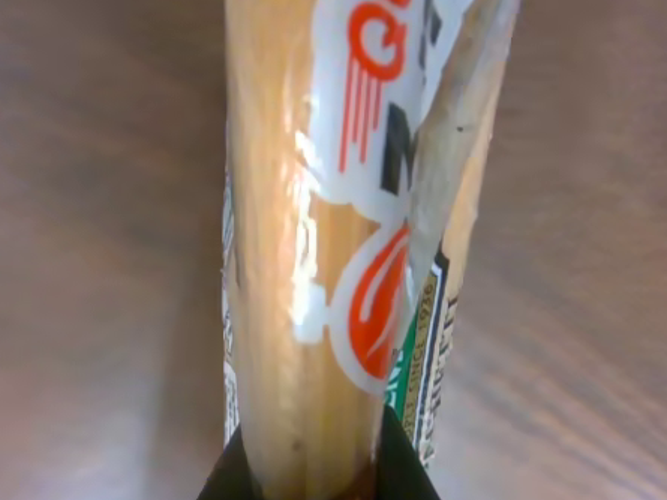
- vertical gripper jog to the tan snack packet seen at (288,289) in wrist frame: up by 5 cm
